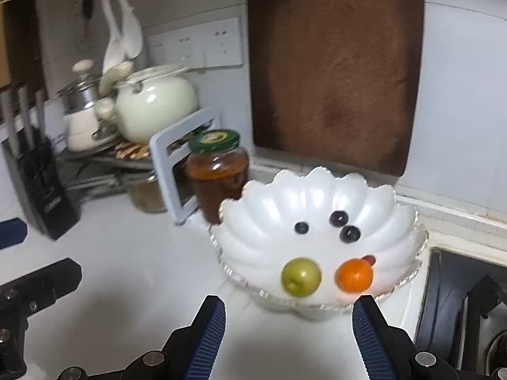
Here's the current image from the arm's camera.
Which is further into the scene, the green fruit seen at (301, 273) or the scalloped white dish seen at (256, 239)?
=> Probably the scalloped white dish.
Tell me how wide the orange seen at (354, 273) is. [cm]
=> 4.5 cm, roughly.
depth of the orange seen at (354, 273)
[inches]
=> Its depth is about 13.5 in.
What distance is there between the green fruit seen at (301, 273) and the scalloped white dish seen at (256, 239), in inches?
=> 5.0 in
